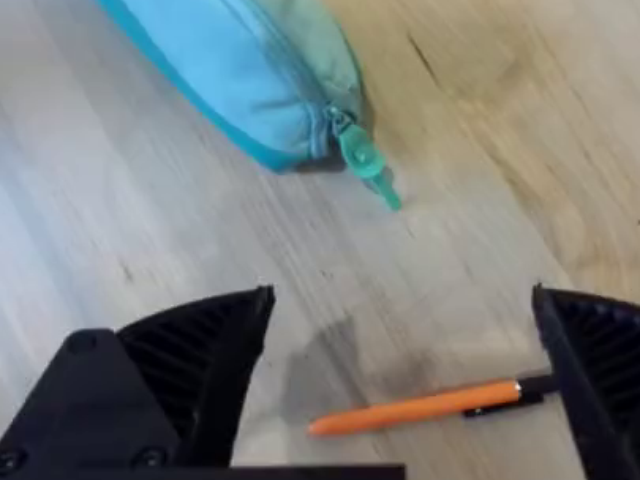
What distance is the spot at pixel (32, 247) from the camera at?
approx. 36.1 centimetres

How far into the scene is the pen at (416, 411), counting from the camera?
approx. 30.1 centimetres

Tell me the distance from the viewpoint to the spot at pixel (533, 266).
approx. 30.9 centimetres

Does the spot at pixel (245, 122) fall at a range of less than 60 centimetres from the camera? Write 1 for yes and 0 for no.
1

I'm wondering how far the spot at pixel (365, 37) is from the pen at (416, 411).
approx. 21.7 centimetres

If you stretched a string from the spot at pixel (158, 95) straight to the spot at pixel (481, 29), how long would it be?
approx. 19.5 centimetres

